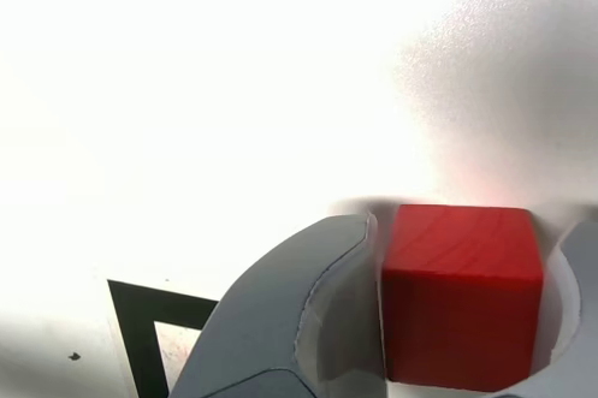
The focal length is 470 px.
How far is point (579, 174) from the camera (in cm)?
13.7
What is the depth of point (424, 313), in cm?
11.9
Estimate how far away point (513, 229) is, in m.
0.131
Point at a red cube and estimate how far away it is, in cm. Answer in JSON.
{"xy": [460, 296], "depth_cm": 11.4}
